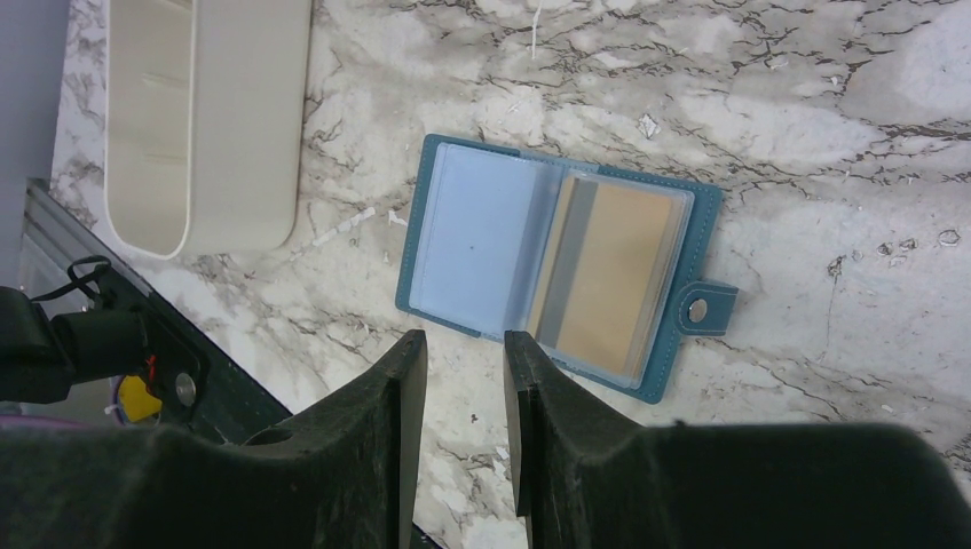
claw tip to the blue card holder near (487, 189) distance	13 centimetres.
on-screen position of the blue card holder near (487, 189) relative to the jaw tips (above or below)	Above.
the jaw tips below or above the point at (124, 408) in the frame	Above.
